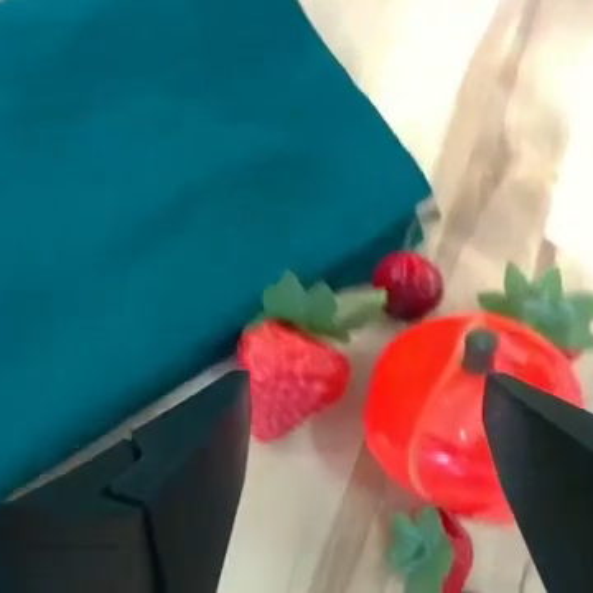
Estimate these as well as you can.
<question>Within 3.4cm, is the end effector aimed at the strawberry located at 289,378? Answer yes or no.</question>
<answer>yes</answer>
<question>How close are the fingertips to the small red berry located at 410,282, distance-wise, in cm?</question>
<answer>6.7</answer>
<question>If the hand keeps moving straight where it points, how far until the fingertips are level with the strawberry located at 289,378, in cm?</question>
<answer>2.8</answer>
